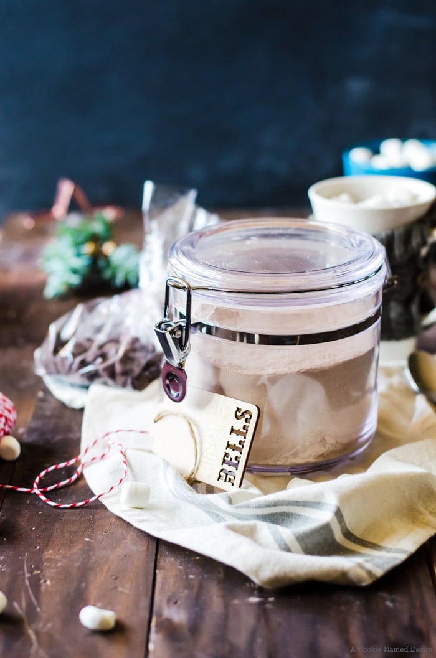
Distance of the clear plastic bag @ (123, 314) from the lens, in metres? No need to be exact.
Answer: 0.71 metres.
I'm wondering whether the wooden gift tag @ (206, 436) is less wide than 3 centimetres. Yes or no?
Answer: No.
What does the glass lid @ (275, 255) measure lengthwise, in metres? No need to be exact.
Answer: 0.12 metres.
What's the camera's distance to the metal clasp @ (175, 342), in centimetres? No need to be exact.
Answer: 55 centimetres.
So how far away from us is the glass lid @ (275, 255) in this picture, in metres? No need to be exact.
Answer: 0.58 metres.
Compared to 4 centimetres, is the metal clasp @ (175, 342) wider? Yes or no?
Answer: No.
